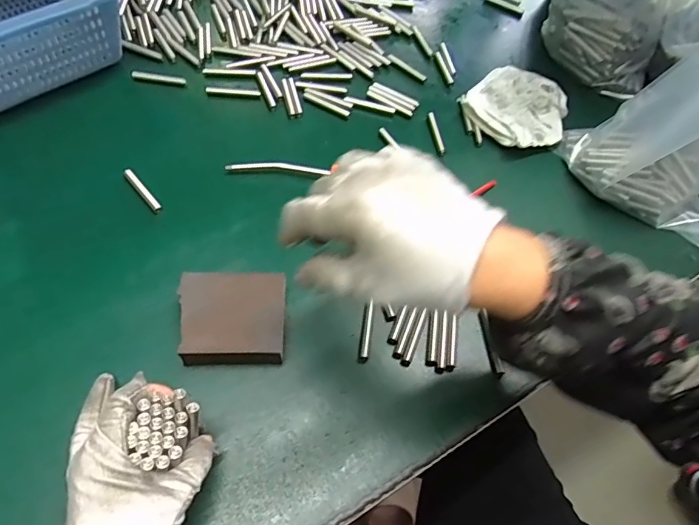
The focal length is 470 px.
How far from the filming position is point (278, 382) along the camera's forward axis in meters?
0.365

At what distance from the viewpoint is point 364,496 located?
1.062 ft

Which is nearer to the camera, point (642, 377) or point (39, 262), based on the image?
point (642, 377)

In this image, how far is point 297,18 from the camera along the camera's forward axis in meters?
0.609

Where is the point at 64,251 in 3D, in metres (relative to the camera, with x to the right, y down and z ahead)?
(-0.247, -0.009, 0.414)

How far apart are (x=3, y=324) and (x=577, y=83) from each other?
659 millimetres

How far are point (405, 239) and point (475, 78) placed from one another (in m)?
0.406

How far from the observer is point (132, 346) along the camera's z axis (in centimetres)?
38.0

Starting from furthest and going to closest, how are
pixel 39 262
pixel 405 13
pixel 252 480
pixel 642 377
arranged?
pixel 405 13 > pixel 39 262 > pixel 252 480 > pixel 642 377

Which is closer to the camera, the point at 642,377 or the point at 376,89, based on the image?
the point at 642,377

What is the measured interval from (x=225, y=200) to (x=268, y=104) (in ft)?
0.466

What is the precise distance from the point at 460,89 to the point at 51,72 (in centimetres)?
44.1

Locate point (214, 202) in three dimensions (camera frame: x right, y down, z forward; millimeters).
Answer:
(-127, -57, 448)

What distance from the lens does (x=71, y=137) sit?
1.588ft

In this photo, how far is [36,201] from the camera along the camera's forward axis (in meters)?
0.436

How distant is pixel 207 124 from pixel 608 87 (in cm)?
47.5

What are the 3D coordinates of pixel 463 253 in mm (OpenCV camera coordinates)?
(54, -4, 221)

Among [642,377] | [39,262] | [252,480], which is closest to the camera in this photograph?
[642,377]

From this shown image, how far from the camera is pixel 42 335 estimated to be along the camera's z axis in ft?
1.241

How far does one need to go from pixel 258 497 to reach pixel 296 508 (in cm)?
2.7

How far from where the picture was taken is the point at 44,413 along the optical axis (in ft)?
1.138

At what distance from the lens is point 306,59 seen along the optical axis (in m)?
0.568
